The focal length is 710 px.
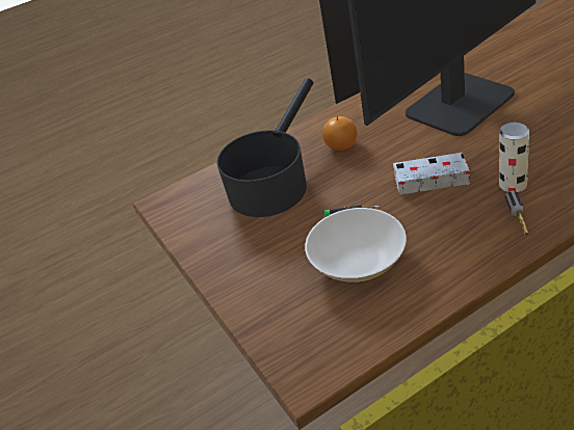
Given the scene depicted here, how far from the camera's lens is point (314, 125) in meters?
1.640

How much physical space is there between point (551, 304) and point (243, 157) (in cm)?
79.3

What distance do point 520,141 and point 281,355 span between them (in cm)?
57.0

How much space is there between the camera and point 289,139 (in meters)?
1.464

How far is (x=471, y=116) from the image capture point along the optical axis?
1.538 metres

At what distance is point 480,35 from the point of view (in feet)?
5.062

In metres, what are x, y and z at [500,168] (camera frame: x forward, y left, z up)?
(1.323, -0.405, 0.087)

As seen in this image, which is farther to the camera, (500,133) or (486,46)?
(486,46)

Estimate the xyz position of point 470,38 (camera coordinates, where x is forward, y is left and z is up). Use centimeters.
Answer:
(151.9, -40.2, 38.6)

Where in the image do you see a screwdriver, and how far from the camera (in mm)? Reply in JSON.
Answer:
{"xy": [516, 208], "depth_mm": 1275}

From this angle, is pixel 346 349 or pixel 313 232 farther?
pixel 313 232

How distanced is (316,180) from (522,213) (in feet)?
1.398

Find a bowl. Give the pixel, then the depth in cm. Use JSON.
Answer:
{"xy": [356, 244], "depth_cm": 130.7}

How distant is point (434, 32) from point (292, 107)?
13.14 inches

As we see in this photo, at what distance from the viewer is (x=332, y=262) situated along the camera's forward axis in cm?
128.3

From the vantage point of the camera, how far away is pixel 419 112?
1585 mm

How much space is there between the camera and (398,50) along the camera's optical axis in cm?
136.2

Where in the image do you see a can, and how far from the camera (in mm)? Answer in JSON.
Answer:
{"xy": [514, 157], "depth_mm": 1281}

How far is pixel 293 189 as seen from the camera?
4.623 ft

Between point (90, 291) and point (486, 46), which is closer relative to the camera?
point (486, 46)
